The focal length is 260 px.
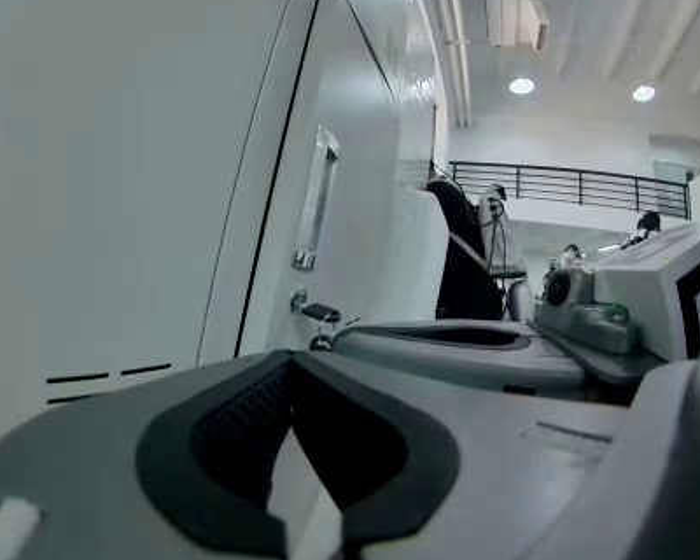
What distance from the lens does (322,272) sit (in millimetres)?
259

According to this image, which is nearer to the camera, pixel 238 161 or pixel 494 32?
pixel 238 161

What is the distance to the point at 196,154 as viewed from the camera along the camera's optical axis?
109 millimetres

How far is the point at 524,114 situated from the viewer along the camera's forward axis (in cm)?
468.4

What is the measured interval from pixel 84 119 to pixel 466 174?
6455 mm

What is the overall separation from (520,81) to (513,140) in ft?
4.099

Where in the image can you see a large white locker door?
(46,130)

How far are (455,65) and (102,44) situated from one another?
566.6cm

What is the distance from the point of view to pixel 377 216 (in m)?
0.380

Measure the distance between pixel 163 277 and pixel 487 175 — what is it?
6494 millimetres

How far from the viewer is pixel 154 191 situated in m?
0.094

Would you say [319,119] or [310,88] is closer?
[310,88]

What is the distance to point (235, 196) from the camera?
0.462 feet

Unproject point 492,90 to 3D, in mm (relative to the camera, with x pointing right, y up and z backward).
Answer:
(3199, 3740, -4507)

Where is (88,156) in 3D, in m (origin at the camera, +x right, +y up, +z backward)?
(-0.099, 0.044, -0.063)

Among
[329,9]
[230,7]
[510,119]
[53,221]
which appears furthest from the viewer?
[510,119]

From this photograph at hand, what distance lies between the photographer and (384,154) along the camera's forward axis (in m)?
0.364

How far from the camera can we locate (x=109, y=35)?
0.049m
